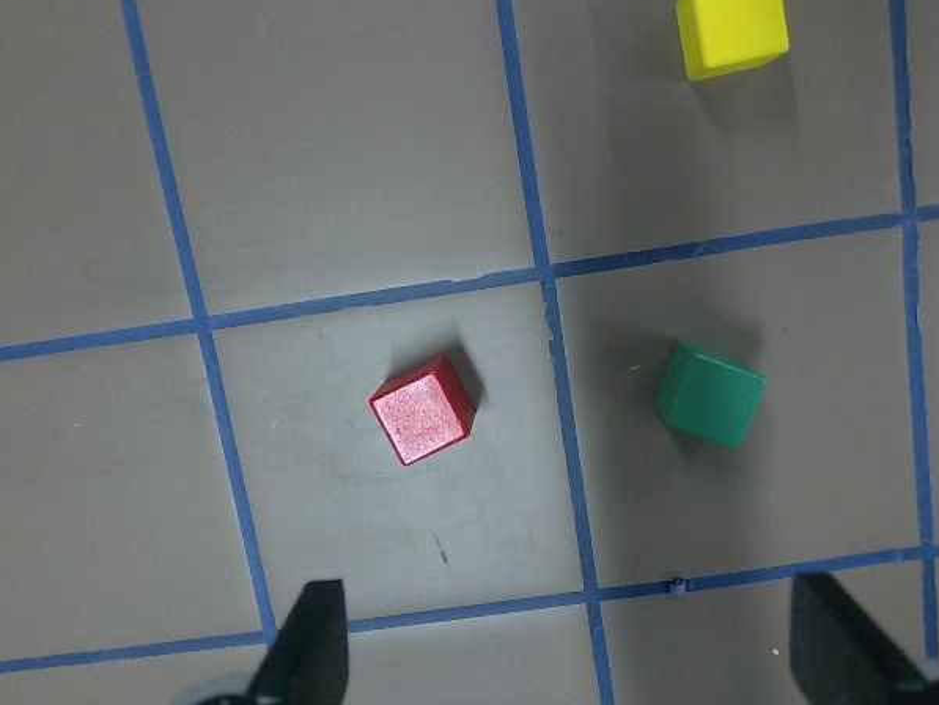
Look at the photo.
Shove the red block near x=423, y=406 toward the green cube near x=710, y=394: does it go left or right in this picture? right
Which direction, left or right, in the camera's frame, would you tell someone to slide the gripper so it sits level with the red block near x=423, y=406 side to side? left
